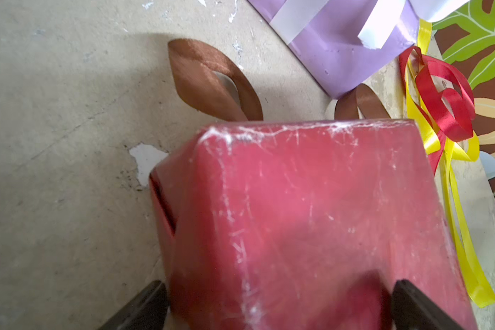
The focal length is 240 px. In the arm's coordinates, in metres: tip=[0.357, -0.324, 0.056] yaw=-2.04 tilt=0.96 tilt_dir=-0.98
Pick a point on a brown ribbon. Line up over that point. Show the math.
Brown ribbon: pixel (197, 60)
Where the gripper would land: (282, 295)
Error right in the image ≈ -0.037 m
Error up in the image ≈ 0.112 m
Image right, in the arm's axes = (cos(yaw), sin(yaw)) = (cos(-2.04), sin(-2.04)) = (-0.452, -0.892)
Image up, in the arm's axes = (-sin(yaw), cos(yaw)) = (0.892, -0.452)
Move = error right × image right + error up × image up = -0.037 × (-0.452, -0.892) + 0.112 × (0.892, -0.452) = (0.117, -0.018) m
New position = tip + move = (0.357, -0.324) + (0.117, -0.018) = (0.474, -0.342) m
Length of the move = √(0.117² + (-0.018)²) = 0.118 m
Already lined up (within 0.02 m)? 0.118 ≥ 0.02, so no
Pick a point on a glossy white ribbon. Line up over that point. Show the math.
Glossy white ribbon: pixel (433, 0)
Where the gripper would land: (282, 295)
Error right in the image ≈ 0.087 m
Error up in the image ≈ 0.158 m
Image right, in the arm's axes = (cos(yaw), sin(yaw)) = (cos(-2.04), sin(-2.04)) = (-0.452, -0.892)
Image up, in the arm's axes = (-sin(yaw), cos(yaw)) = (0.892, -0.452)
Move = error right × image right + error up × image up = 0.087 × (-0.452, -0.892) + 0.158 × (0.892, -0.452) = (0.102, -0.149) m
New position = tip + move = (0.357, -0.324) + (0.102, -0.149) = (0.459, -0.473) m
Length of the move = √(0.102² + (-0.149)²) = 0.181 m
Already lined up (within 0.02 m)? 0.181 ≥ 0.02, so no
